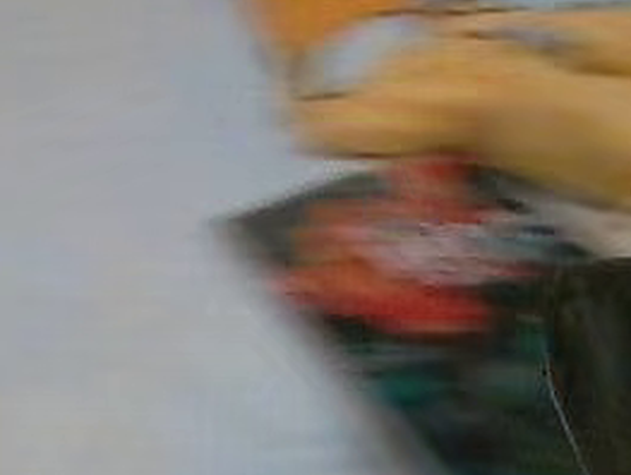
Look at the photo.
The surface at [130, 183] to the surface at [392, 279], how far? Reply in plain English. It's about 15.3 cm.
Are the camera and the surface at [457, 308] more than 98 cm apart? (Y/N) N
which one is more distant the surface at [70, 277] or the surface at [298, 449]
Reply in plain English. Looks like the surface at [70, 277].
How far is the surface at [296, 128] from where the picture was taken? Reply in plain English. I'd say 55.7 cm.
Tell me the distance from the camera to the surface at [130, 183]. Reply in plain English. I'd estimate 49.9 cm.
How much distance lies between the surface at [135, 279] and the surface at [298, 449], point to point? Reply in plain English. Straight line: 11.5 cm.
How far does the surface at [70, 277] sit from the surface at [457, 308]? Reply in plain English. They're about 16.7 cm apart.
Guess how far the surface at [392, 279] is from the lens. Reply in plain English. That's 42.6 cm.
